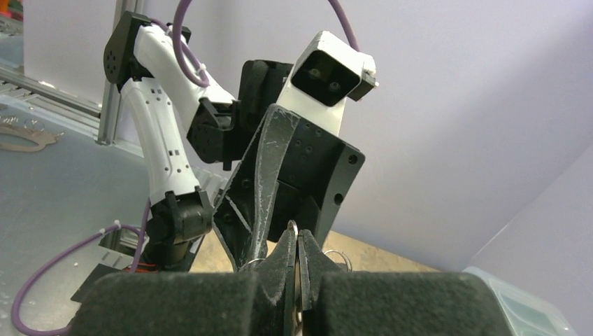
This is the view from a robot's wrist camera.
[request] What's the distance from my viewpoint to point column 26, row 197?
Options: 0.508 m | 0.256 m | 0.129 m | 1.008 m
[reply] 0.508 m
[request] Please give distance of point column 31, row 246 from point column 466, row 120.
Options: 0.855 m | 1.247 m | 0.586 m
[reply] 0.855 m
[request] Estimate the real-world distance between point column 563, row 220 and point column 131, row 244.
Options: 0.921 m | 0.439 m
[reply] 0.921 m
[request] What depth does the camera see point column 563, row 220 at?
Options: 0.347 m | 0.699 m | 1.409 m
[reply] 0.699 m
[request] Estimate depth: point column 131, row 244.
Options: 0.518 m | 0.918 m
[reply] 0.518 m
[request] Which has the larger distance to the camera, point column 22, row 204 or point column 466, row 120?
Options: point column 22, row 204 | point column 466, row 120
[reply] point column 466, row 120
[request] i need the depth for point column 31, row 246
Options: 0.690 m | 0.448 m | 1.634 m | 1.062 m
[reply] 0.448 m
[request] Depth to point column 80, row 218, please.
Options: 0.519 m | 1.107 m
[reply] 0.519 m
